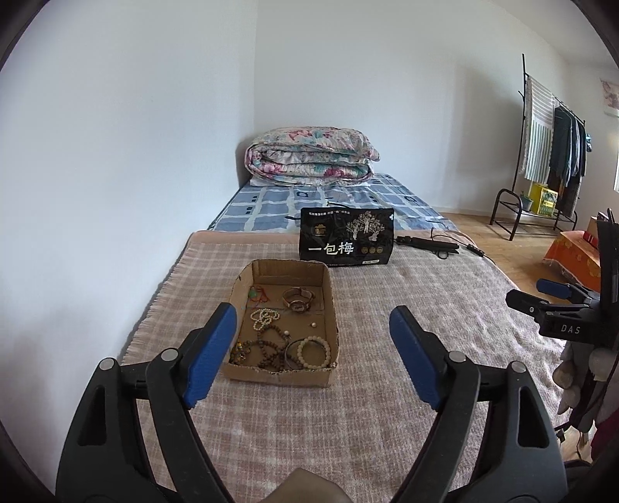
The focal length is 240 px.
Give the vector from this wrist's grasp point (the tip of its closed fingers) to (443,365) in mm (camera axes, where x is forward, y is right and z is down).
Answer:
(-64, 47, 8)

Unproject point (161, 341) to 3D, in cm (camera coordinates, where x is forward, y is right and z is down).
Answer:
(35.0, -27.3, 17.9)

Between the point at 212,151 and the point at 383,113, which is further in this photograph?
the point at 383,113

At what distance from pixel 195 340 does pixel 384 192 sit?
4.387ft

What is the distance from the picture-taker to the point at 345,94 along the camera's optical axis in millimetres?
1470

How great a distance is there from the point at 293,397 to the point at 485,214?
8.266 feet

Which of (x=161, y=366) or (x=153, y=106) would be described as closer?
(x=161, y=366)

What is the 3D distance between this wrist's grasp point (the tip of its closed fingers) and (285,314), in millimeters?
330

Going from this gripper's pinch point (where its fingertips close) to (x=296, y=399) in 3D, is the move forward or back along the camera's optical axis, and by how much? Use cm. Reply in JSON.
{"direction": "forward", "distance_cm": 16.3}

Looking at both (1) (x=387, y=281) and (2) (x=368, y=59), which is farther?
(2) (x=368, y=59)

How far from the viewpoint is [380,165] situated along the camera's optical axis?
173.8 cm

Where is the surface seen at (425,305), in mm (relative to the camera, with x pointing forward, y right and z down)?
(466, 251, 134)

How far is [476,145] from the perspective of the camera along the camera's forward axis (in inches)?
64.19

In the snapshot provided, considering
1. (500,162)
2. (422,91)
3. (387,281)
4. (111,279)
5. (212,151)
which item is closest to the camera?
(111,279)

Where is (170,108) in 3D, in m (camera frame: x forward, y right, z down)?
(0.469, -0.367, -0.355)

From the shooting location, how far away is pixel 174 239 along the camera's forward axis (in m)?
0.58

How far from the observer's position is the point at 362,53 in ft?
4.28

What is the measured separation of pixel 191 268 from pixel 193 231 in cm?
19.4

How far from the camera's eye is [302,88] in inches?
56.63

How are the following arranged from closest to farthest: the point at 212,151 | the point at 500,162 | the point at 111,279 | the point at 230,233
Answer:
the point at 111,279, the point at 230,233, the point at 212,151, the point at 500,162

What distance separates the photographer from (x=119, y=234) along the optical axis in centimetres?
34.8

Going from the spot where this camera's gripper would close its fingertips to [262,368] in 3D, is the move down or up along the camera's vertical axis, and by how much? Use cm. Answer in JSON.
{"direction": "down", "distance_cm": 15.5}

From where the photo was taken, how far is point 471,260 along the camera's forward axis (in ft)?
2.05

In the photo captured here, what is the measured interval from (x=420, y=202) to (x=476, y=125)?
1.27 metres

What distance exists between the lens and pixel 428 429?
9.10 inches

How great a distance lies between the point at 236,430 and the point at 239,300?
0.788 ft

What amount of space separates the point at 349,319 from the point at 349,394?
0.531 feet
